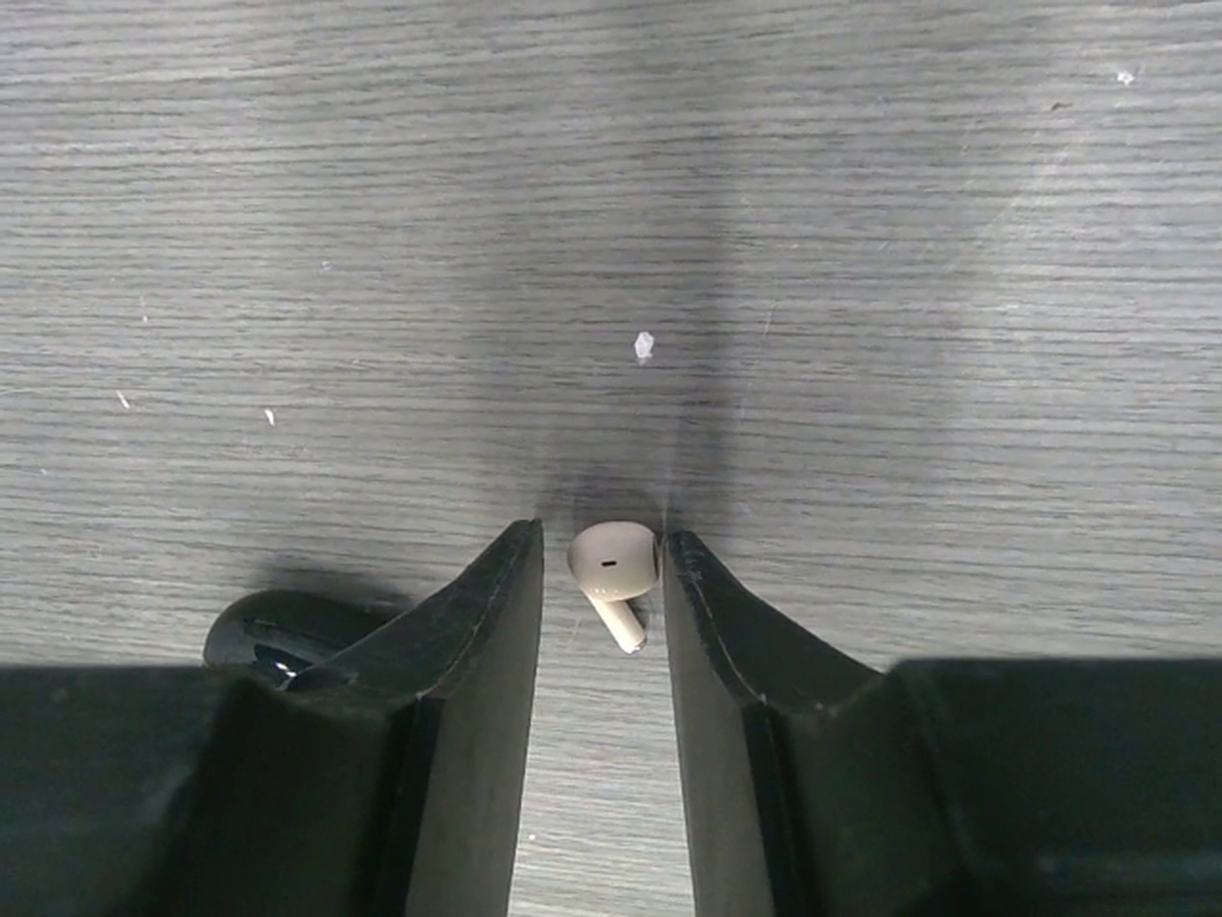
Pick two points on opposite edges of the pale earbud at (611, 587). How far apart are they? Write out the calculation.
Real span ≈ 1.4 cm
Opposite edges: (579, 587), (652, 587)
Span in the image = 652 - 579 = 73 px
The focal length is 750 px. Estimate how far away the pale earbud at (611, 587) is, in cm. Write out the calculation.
Distance = focal length × real span / span in the image = 750 × 1.4 / 73 = 14.4 cm
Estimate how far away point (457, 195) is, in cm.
13.0
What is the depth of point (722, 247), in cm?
12.6
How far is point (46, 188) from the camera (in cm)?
14.3
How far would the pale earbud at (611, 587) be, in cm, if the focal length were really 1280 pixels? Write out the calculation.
Distance = focal length × real span / span in the image = 1280 × 1.4 / 73 = 24.5 cm
